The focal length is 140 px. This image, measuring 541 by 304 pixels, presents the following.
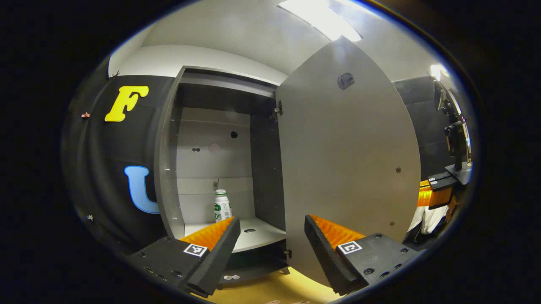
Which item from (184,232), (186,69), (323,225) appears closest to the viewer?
(323,225)

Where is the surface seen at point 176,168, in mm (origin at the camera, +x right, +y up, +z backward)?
(-390, -61, -478)

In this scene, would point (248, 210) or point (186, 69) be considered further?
point (248, 210)

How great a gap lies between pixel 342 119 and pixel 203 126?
1.862ft

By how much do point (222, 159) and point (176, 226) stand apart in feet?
1.286

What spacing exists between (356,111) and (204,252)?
0.326m

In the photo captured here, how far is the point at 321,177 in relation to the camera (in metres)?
0.301

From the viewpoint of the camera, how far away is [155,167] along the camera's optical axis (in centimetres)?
21.6

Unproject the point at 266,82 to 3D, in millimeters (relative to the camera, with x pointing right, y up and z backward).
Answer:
(-10, 327, -455)

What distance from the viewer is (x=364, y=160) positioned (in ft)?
0.693

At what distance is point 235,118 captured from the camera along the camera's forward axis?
0.661 metres

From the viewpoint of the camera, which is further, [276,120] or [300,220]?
[276,120]

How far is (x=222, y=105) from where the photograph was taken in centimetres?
55.6

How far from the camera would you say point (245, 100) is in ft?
1.626

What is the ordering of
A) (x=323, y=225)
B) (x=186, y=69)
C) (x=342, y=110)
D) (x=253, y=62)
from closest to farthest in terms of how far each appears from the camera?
(x=323, y=225) < (x=342, y=110) < (x=186, y=69) < (x=253, y=62)

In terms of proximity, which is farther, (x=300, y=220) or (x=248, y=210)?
(x=248, y=210)

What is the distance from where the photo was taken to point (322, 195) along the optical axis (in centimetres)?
29.5

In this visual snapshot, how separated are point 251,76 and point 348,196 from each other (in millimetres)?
529

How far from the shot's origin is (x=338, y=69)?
0.235m

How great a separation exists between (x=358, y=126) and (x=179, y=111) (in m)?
0.599

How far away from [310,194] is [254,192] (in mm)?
366

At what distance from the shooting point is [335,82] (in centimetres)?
25.4

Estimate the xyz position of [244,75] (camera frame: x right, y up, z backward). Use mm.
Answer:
(-90, 334, -411)
